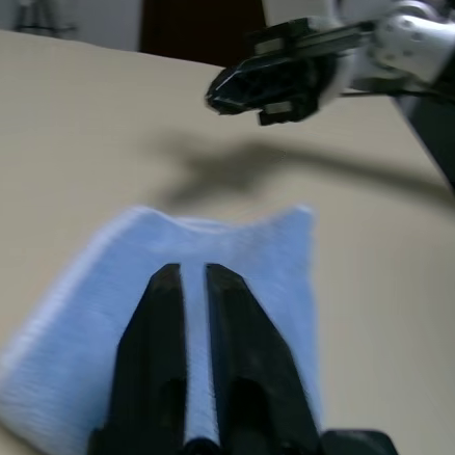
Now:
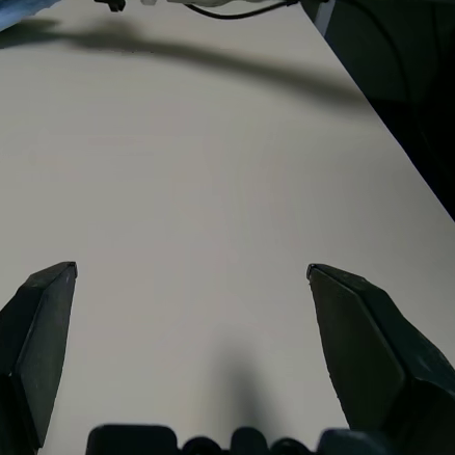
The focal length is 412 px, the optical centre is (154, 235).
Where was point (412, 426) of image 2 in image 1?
on the gripper
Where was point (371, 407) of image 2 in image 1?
on the gripper
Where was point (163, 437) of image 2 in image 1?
on the gripper
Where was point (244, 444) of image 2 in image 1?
on the gripper
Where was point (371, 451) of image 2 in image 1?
on the gripper
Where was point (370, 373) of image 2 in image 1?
on the gripper
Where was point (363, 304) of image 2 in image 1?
on the gripper
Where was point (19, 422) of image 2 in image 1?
on the gripper
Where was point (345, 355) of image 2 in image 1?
on the gripper
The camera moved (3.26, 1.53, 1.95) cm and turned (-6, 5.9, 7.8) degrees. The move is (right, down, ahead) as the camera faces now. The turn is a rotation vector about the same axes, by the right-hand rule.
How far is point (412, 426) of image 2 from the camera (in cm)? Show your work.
Same point in image 1: it moves with the camera, so can't triangulate
Estimated depth ≈ 7.7 cm
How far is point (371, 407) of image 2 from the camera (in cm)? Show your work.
Same point in image 1: it moves with the camera, so can't triangulate
Estimated depth ≈ 8.5 cm
